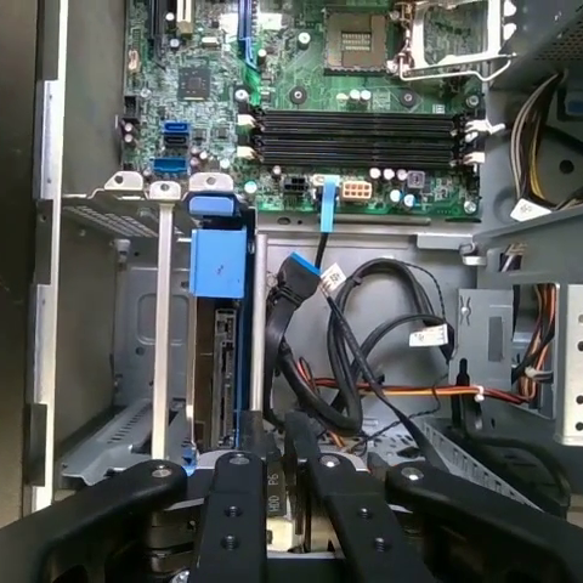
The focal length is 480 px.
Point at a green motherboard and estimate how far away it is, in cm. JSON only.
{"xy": [219, 72], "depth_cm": 33.2}
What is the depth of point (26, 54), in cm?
17.5
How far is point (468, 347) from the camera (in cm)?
28.6
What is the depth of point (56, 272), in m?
0.181
